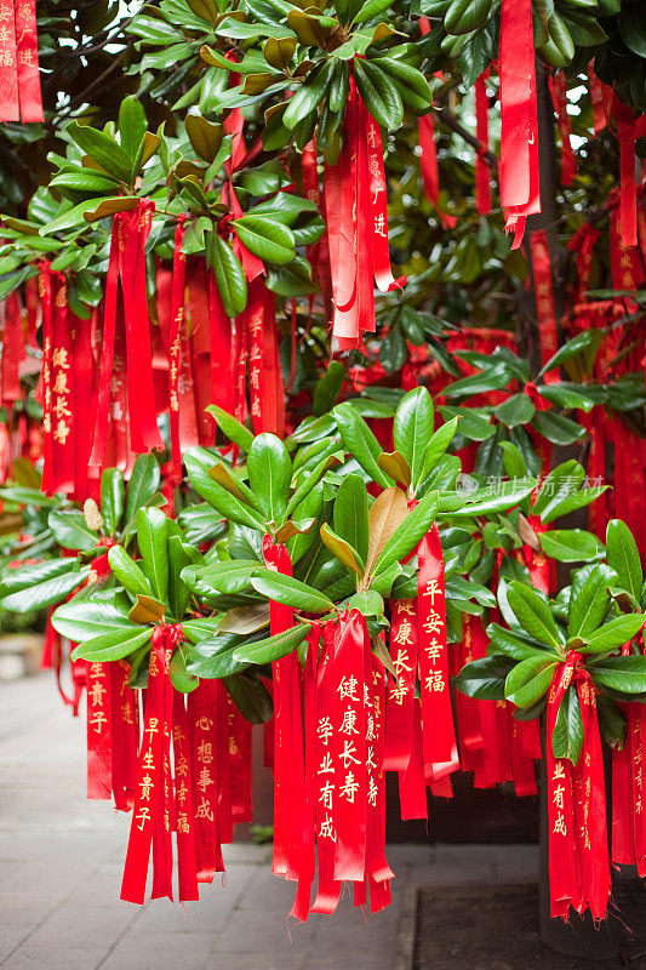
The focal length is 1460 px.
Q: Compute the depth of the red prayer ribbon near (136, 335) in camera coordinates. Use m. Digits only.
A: 1.89
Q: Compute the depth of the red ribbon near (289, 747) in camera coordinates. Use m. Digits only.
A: 1.70
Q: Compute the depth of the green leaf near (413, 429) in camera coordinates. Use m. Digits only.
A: 1.76
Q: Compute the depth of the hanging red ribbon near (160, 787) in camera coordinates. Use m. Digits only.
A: 1.80
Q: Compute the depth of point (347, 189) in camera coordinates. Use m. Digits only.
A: 1.84
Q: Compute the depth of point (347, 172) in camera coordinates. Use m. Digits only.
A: 1.84
